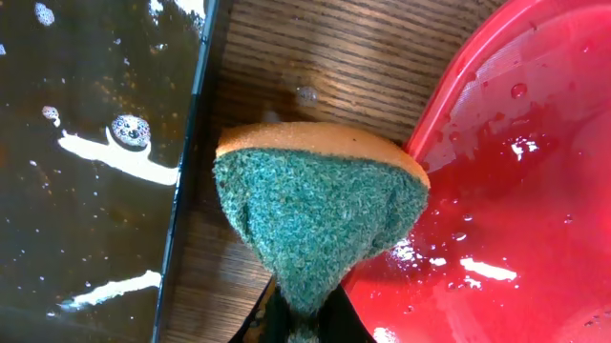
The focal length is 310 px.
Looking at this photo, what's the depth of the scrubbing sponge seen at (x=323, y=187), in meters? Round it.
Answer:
Approximately 0.07m.
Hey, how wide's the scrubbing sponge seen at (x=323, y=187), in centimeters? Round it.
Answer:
Approximately 4cm.
